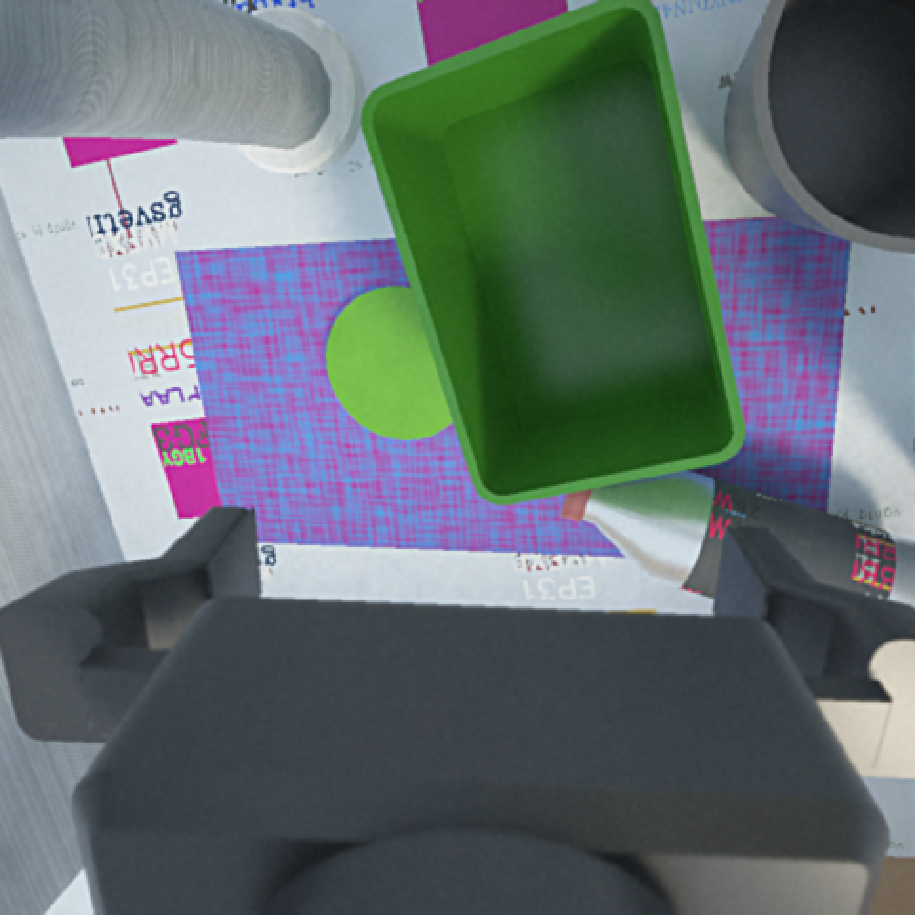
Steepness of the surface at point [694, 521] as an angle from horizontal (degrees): 33
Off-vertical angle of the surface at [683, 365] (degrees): 90
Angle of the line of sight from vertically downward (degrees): 24
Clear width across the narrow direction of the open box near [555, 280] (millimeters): 124
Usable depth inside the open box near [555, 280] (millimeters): 119
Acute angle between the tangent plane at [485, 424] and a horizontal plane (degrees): 90
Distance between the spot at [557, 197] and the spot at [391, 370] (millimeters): 153
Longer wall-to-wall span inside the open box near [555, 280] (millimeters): 193
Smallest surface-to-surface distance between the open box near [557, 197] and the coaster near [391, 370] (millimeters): 13
